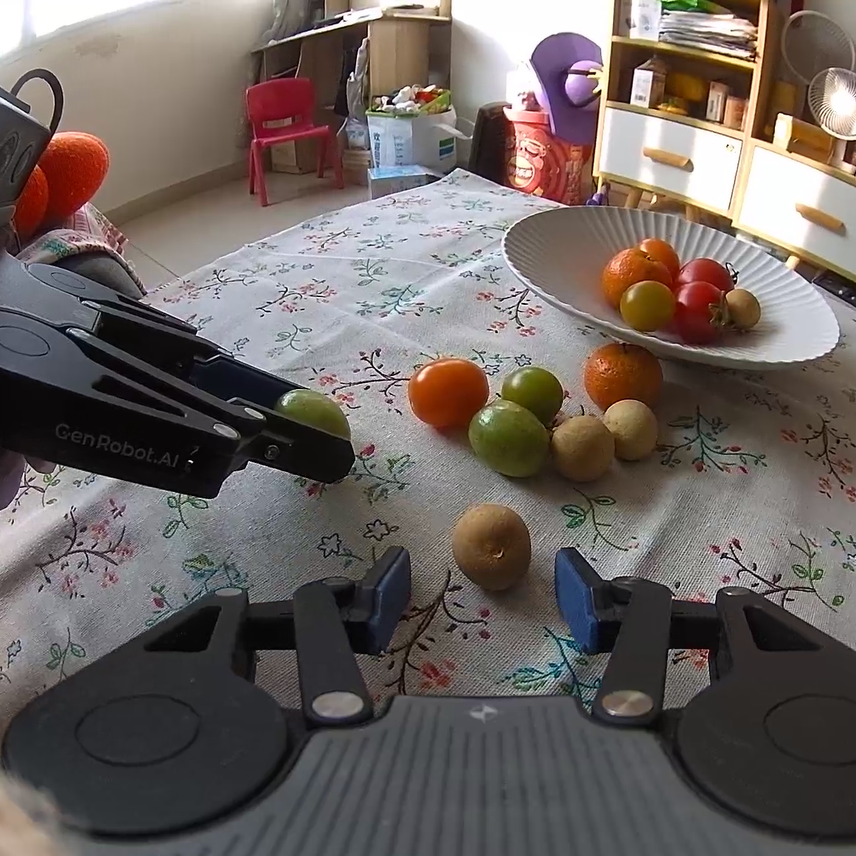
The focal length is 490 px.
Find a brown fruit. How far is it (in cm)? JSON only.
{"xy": [491, 546], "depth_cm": 14.9}
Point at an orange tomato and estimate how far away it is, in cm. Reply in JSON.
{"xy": [449, 392], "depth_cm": 20.4}
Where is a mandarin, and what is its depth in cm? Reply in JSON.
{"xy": [624, 376], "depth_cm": 20.9}
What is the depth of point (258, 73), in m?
1.702
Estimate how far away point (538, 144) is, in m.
1.200
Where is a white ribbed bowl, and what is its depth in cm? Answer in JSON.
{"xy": [550, 236], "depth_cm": 30.2}
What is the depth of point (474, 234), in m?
0.374
